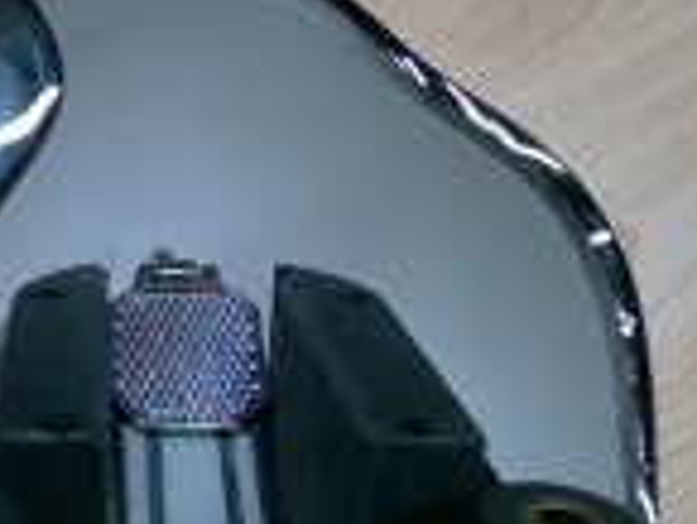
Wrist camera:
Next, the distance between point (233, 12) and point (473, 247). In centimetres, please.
~4.8 centimetres
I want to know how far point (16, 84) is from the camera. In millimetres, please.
Point (16, 84) sits about 99 millimetres away.
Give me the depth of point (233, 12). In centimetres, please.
13.6 centimetres, roughly.
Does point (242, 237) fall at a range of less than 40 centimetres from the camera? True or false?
True
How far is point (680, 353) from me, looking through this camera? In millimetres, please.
Looks like 245 millimetres.
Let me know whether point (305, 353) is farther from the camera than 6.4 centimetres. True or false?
True
